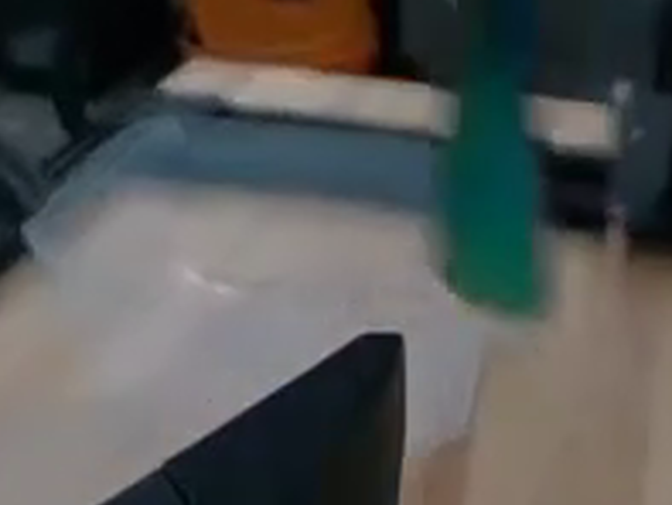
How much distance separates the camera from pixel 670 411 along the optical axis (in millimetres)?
492

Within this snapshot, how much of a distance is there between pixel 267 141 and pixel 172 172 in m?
0.060

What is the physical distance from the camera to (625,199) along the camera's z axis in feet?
2.045

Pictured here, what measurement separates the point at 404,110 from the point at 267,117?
9.1 cm

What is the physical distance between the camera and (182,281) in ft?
1.982

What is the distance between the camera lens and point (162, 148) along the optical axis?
2.317ft

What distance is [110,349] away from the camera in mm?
554

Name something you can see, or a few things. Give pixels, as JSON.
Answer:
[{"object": "teal handle", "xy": [492, 97]}]

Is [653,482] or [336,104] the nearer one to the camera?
[653,482]

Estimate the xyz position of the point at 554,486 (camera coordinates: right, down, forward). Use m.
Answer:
(0.091, 0.097, 0.454)

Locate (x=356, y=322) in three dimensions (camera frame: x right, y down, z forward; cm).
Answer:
(1.3, 3.5, 56.6)

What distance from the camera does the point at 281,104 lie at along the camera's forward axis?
0.773 meters

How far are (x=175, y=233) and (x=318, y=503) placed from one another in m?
0.577

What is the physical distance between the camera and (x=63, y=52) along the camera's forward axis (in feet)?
9.684

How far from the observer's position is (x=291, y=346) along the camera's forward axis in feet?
1.806

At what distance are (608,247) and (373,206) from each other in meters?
0.143
